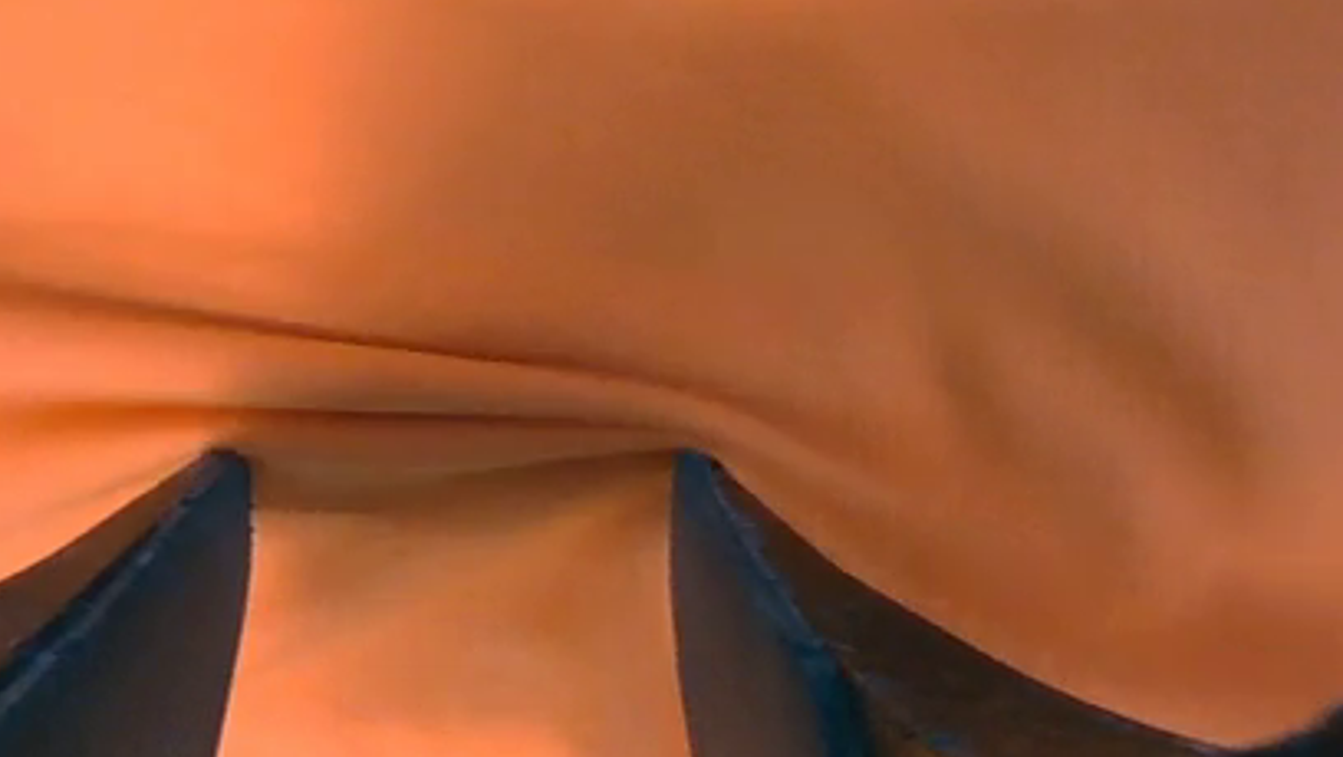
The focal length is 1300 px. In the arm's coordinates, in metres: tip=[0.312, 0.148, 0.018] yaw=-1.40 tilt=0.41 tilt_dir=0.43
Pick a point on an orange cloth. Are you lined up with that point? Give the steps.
Orange cloth: at (449, 31)
Going straight down, the gripper lands at: (453, 490)
Error right in the picture ≈ 0.000 m
Error up in the picture ≈ 0.052 m
Picture right, in the arm's axes = (cos(yaw), sin(yaw)) = (cos(-1.40), sin(-1.40)) = (0.170, -0.985)
Picture up, in the arm's axes = (-sin(yaw), cos(yaw)) = (0.985, 0.170)
Move = error right · picture right + error up · picture up = 0.000 · (0.170, -0.985) + 0.052 · (0.985, 0.170) = (0.051, 0.009) m
New position = tip + move = (0.312, 0.148) + (0.051, 0.009) = (0.363, 0.157) m
Distance to move = √(0.051² + 0.009²) = 0.052 m
Lined up (within 0.02 m)? 0.052 ≥ 0.02, so no
